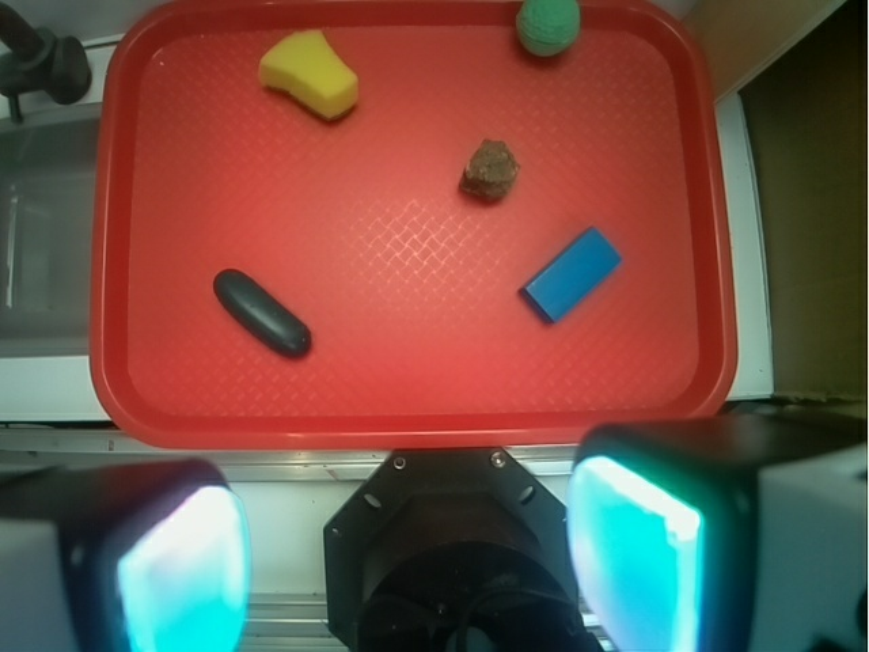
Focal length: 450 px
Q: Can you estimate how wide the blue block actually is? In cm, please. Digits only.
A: 3.0
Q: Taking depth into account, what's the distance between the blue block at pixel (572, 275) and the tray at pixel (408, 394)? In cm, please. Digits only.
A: 12.5
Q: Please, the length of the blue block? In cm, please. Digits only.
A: 6.5
